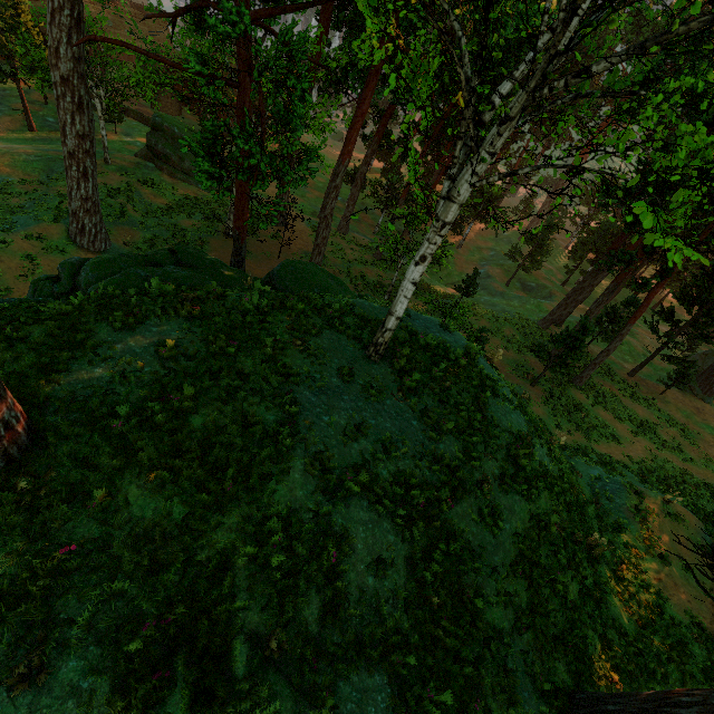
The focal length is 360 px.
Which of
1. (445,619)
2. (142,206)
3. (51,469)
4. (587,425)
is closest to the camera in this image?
(51,469)

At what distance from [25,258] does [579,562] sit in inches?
1120

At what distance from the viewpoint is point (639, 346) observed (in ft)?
126

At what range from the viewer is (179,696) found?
4.88 metres

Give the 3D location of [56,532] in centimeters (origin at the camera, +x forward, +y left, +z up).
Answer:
(528, 445, -260)

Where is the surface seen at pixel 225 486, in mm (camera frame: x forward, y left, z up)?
(6398, 2349, -2329)

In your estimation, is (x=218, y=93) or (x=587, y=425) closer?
(x=218, y=93)

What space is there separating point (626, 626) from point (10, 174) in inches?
1752

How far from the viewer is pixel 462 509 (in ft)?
29.9

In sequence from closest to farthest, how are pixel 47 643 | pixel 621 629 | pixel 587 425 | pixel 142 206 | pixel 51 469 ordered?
pixel 47 643
pixel 51 469
pixel 621 629
pixel 587 425
pixel 142 206

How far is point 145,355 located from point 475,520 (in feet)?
29.3

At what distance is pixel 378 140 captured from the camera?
3238cm

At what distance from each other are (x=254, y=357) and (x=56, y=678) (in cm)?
612

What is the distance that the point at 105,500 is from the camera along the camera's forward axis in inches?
228

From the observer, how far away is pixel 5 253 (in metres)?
18.3

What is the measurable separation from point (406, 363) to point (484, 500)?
4.39 metres

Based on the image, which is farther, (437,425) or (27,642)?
(437,425)

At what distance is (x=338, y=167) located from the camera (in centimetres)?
2311

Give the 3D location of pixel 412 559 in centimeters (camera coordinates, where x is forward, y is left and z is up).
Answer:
(816, -126, -463)

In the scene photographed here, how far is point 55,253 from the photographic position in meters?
19.9

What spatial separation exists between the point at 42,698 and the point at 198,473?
10.1 ft

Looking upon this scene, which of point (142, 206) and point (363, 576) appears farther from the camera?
point (142, 206)

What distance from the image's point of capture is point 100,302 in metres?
8.48
